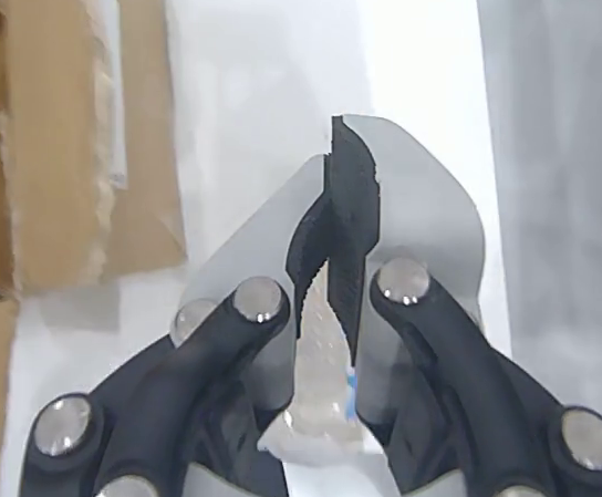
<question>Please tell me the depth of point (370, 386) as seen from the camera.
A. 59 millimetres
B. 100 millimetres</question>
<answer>B</answer>
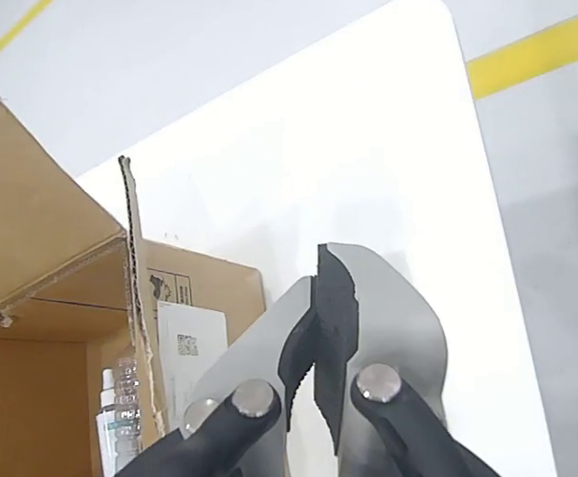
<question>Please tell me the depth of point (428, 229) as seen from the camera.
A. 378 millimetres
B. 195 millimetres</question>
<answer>A</answer>
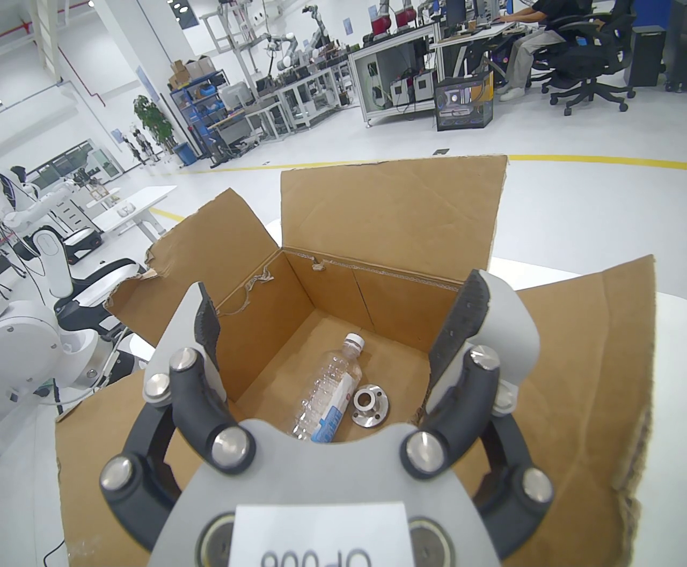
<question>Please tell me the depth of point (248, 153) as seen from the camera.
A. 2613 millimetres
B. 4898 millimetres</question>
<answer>B</answer>
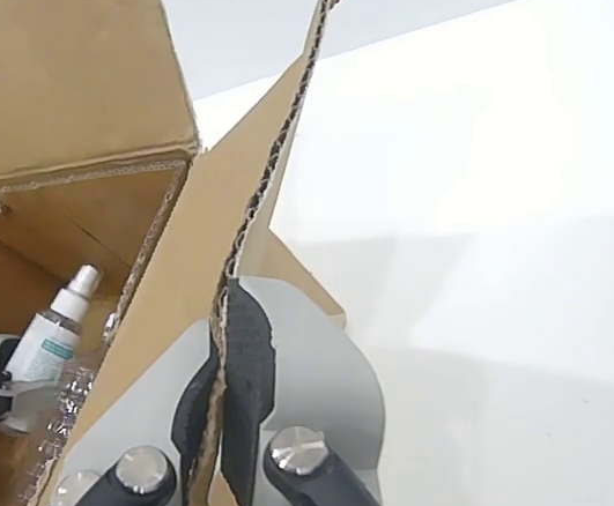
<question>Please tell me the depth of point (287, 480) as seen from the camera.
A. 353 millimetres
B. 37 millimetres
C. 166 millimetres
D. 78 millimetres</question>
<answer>D</answer>
